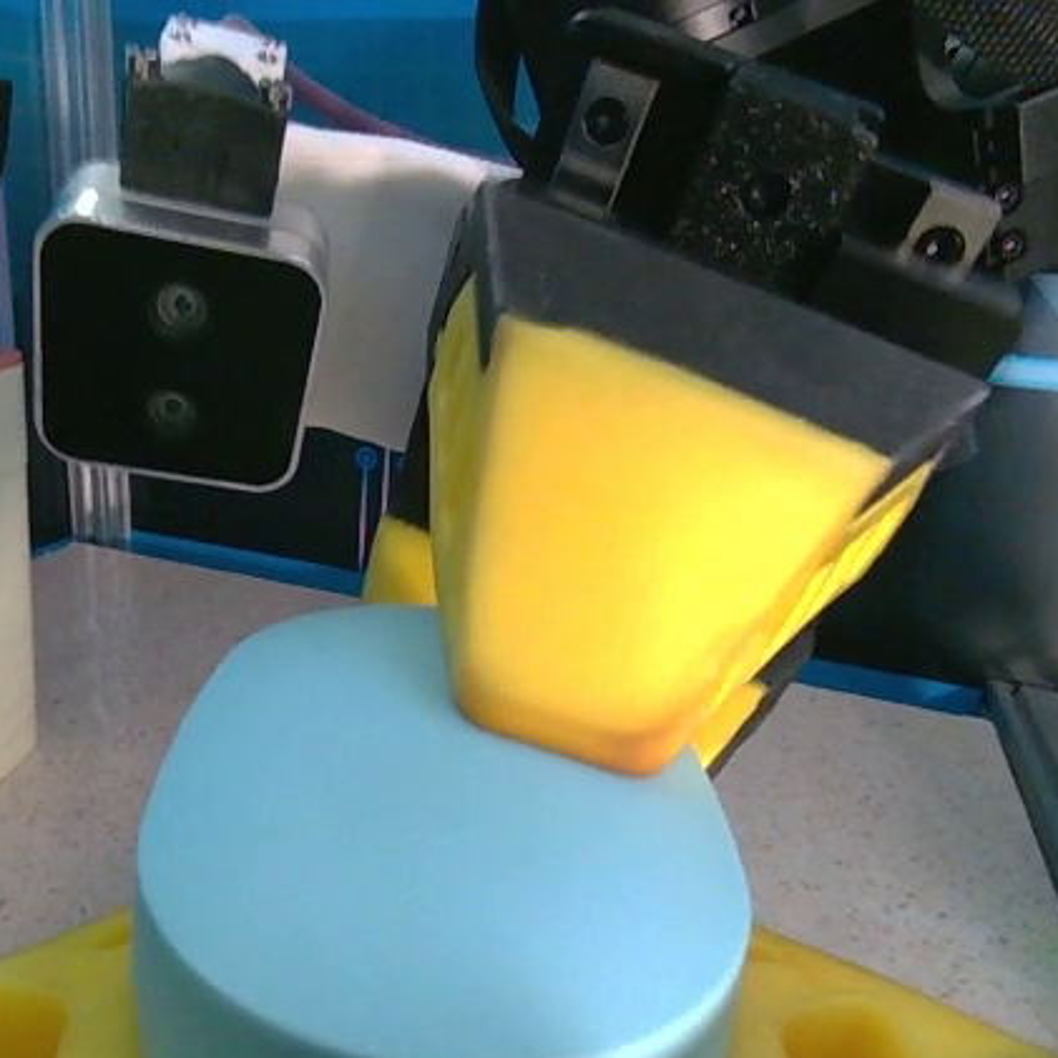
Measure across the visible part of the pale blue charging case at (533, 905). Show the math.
Physical span ~ 3.6 cm
Endpoints: (136, 905), (750, 905)
Span in the image = 750 - 136 = 614 px
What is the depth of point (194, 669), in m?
0.606
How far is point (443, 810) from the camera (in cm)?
6.1
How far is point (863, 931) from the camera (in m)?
0.411
